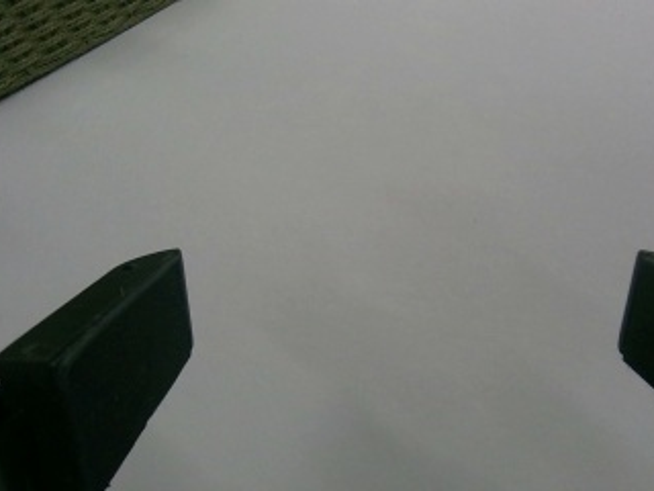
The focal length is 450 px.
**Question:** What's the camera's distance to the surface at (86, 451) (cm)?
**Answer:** About 6.4 cm.

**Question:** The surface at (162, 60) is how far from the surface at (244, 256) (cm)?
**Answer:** About 22.9 cm.

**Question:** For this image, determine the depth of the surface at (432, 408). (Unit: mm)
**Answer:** About 186 mm.

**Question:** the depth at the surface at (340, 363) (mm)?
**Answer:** About 205 mm.

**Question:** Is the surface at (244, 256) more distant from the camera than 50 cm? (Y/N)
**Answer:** N.

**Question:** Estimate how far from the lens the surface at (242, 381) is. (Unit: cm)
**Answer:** About 20.9 cm.

